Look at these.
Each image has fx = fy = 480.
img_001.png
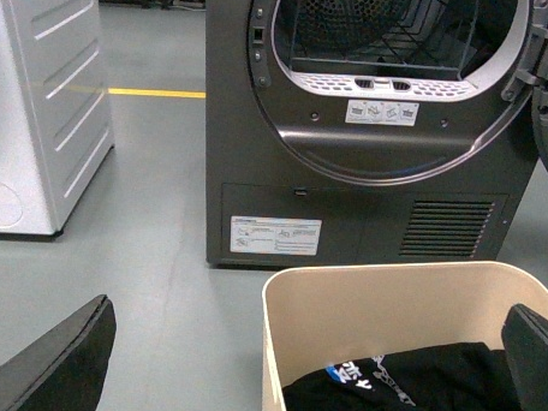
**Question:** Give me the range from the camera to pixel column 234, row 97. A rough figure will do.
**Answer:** 810 mm

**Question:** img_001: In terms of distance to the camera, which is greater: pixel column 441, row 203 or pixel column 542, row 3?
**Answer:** pixel column 441, row 203

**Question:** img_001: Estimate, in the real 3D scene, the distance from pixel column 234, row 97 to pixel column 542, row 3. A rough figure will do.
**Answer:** 505 mm

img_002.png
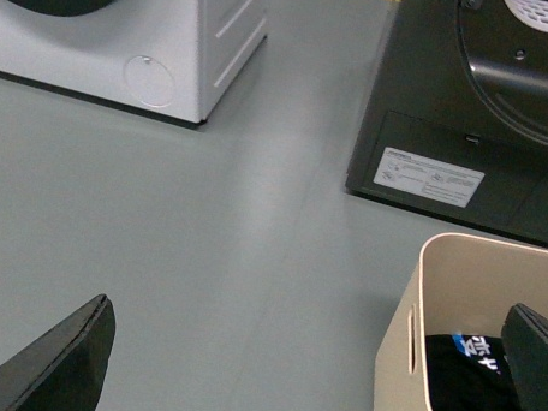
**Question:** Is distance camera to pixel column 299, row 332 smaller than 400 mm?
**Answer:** no

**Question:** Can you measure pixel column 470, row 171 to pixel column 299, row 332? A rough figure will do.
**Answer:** 412 mm

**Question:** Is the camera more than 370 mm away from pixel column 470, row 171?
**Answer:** yes

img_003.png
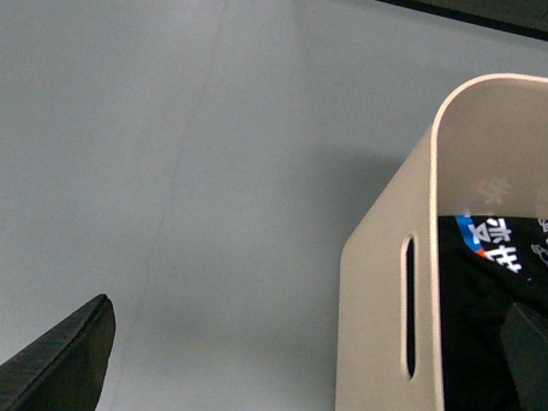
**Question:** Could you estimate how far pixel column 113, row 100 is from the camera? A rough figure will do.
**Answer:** 503 mm

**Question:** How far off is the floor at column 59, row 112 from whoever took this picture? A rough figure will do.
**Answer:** 489 mm

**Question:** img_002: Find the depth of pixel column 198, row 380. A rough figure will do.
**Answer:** 629 mm

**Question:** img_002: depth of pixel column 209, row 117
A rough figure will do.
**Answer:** 1086 mm

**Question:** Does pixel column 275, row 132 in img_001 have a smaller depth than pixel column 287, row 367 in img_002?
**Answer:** no

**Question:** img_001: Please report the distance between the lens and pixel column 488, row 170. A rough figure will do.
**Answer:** 893 mm

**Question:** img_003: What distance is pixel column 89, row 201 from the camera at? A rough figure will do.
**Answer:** 457 mm

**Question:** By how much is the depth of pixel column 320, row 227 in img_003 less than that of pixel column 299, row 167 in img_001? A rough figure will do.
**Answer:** 395 mm

